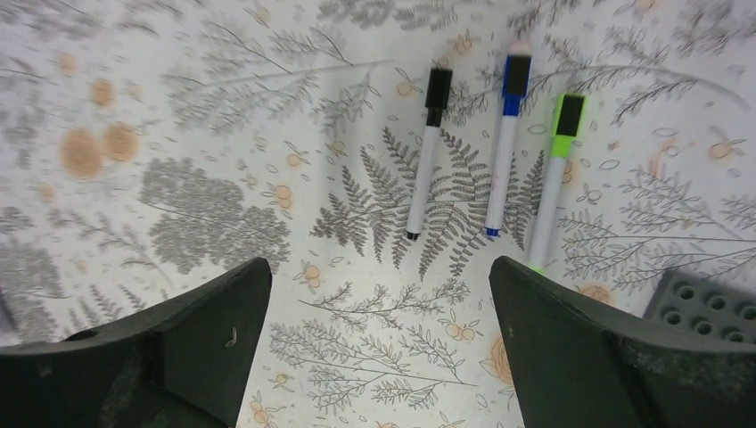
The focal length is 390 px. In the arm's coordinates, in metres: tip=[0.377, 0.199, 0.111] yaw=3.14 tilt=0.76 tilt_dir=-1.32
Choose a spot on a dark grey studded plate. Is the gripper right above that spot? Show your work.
Dark grey studded plate: at (696, 307)
Going straight down, the gripper lands at: (417, 224)
Offset right in the image ≈ 0.158 m
Offset up in the image ≈ -0.042 m
Image right, in the arm's axes = (cos(yaw), sin(yaw)) = (cos(3.14), sin(3.14)) = (-1.000, 0.002)
Image up, in the arm's axes = (-sin(yaw), cos(yaw)) = (-0.002, -1.000)
Move = offset right × image right + offset up × image up = 0.158 × (-1.000, 0.002) + (-0.042) × (-0.002, -1.000) = (-0.158, 0.042) m
Goal = tip + move = (0.377, 0.199) + (-0.158, 0.042) = (0.219, 0.241) m
Distance to move = √((-0.158)² + 0.042²) = 0.163 m
Lined up (within 0.02 m)? 0.163 ≥ 0.02, so no
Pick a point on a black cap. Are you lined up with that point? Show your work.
Black cap: at (439, 82)
Going straight down, the gripper lands at: (417, 224)
Offset right in the image ≈ 0.014 m
Offset up in the image ≈ 0.085 m
Image right, in the arm's axes = (cos(yaw), sin(yaw)) = (cos(3.14), sin(3.14)) = (-1.000, 0.002)
Image up, in the arm's axes = (-sin(yaw), cos(yaw)) = (-0.002, -1.000)
Move = offset right × image right + offset up × image up = 0.014 × (-1.000, 0.002) + 0.085 × (-0.002, -1.000) = (-0.014, -0.085) m
Goal = tip + move = (0.377, 0.199) + (-0.014, -0.085) = (0.363, 0.114) m
Distance to move = √((-0.014)² + (-0.085)²) = 0.086 m
Lined up (within 0.02 m)? 0.086 ≥ 0.02, so no
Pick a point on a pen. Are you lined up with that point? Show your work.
Pen: at (518, 55)
Going straight down, the gripper lands at: (417, 224)
Offset right in the image ≈ 0.057 m
Offset up in the image ≈ 0.096 m
Image right, in the arm's axes = (cos(yaw), sin(yaw)) = (cos(3.14), sin(3.14)) = (-1.000, 0.002)
Image up, in the arm's axes = (-sin(yaw), cos(yaw)) = (-0.002, -1.000)
Move = offset right × image right + offset up × image up = 0.057 × (-1.000, 0.002) + 0.096 × (-0.002, -1.000) = (-0.057, -0.096) m
Goal = tip + move = (0.377, 0.199) + (-0.057, -0.096) = (0.320, 0.103) m
Distance to move = √((-0.057)² + (-0.096)²) = 0.112 m
Lined up (within 0.02 m)? 0.112 ≥ 0.02, so no
